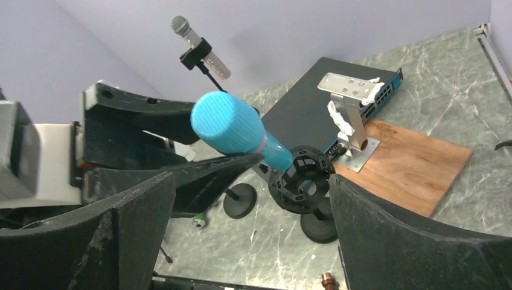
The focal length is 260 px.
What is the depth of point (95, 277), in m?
0.078
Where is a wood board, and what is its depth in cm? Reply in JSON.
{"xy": [410, 162], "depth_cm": 57.9}
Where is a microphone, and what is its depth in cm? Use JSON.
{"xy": [232, 127], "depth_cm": 18.0}
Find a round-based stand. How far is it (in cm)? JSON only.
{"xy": [320, 228], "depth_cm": 59.8}
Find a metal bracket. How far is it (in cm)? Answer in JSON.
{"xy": [350, 114], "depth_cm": 50.4}
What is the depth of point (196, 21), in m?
0.882
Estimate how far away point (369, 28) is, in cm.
78.8
